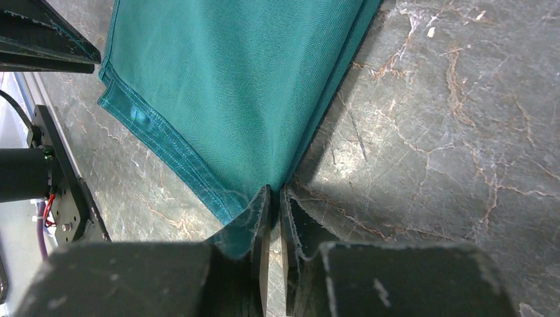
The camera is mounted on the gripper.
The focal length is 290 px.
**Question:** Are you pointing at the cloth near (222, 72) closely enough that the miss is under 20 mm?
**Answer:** nope

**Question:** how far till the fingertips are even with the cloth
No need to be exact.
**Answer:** about 70 mm

